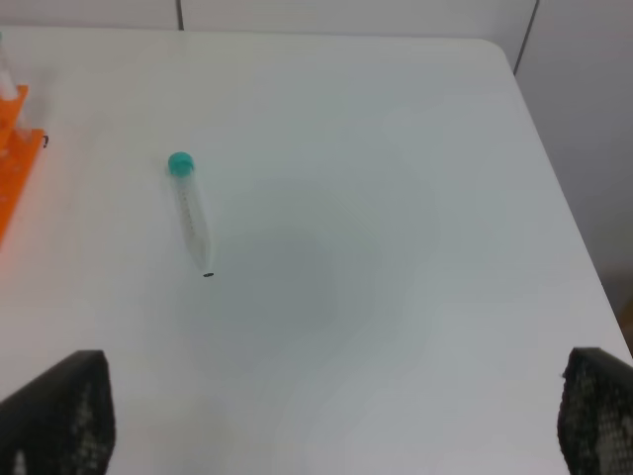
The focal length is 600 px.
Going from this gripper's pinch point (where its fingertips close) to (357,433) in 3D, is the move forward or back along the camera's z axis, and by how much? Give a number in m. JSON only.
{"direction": "forward", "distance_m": 0.229}

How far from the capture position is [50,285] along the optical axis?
0.41 meters

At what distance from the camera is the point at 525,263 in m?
0.44

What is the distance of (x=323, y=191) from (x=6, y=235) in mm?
232

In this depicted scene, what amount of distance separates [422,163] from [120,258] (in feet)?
0.83

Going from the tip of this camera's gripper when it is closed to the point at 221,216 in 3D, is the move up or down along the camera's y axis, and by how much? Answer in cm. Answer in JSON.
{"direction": "up", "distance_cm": 4.6}

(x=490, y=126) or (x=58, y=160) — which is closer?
(x=58, y=160)

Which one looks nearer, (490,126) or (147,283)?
(147,283)

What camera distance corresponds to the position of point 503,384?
37.7 cm

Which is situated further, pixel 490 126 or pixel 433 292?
pixel 490 126

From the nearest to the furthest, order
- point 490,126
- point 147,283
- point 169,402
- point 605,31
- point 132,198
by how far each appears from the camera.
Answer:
point 169,402 < point 147,283 < point 132,198 < point 490,126 < point 605,31

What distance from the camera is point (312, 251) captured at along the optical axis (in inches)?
17.16

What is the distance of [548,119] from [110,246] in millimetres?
523

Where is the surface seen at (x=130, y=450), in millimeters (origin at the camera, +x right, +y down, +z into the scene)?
(-104, 117, 336)

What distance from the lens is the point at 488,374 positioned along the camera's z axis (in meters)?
0.38

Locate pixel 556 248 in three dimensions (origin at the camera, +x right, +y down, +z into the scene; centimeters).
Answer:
(17.8, 0.8, 45.4)

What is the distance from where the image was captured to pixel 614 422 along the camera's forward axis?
107 millimetres

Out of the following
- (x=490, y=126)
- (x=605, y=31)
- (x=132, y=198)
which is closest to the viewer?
(x=132, y=198)

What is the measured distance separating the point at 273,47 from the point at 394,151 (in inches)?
7.27

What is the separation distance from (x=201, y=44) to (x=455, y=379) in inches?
16.16

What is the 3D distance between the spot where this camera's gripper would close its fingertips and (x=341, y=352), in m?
0.27

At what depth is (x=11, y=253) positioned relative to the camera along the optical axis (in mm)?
422

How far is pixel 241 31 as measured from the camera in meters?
0.62

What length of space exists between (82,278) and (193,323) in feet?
0.28

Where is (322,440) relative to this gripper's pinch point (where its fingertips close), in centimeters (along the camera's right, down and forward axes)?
(0.0, 8.6, 22.5)

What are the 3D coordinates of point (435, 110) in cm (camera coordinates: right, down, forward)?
(10.7, -11.7, 55.4)

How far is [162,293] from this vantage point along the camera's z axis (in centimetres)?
40.6
